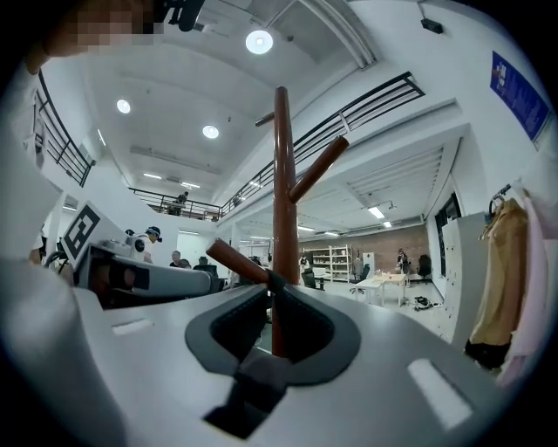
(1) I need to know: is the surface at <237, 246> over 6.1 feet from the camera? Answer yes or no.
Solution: Yes.
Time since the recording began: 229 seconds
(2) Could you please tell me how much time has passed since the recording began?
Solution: 229 seconds have passed since the recording began.
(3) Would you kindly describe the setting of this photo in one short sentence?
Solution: It is a large indoor workspace with white walls, a high ceiling and a railed upper level.
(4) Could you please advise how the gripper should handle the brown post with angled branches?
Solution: Approach it slowly and avoid knocking the angled branches so that it does not tip over.
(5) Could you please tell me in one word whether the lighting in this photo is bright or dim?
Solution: Bright
